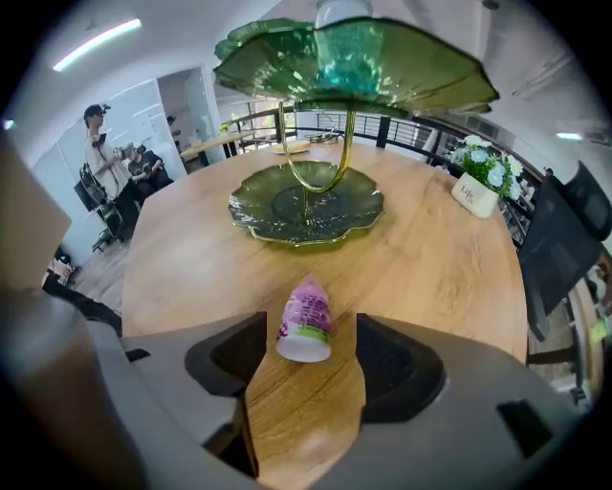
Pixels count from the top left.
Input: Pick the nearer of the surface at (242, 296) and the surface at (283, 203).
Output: I'd say the surface at (242, 296).
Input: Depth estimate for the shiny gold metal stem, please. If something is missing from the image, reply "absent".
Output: About 12 cm.
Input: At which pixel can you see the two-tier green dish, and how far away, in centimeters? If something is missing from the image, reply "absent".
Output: (251, 207), 22 cm
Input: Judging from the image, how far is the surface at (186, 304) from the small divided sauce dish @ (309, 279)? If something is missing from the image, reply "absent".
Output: absent
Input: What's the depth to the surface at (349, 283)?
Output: It's about 15 cm away.
